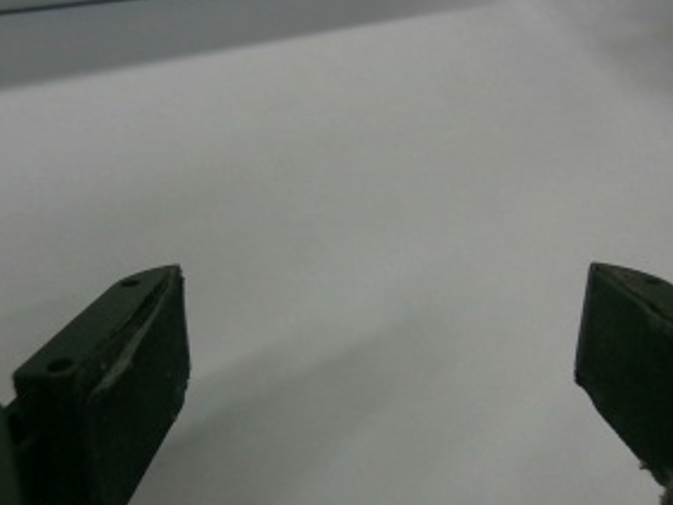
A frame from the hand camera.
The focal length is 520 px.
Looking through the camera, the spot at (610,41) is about 10.8 inches away.
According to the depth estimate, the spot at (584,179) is 8.0 inches from the camera.
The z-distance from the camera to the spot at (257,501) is 4.3 inches.
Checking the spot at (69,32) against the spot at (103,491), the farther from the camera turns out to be the spot at (69,32).
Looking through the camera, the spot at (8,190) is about 5.1 inches away.
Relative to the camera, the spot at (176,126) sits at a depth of 6.2 inches.
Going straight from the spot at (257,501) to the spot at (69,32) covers 6.0 inches.
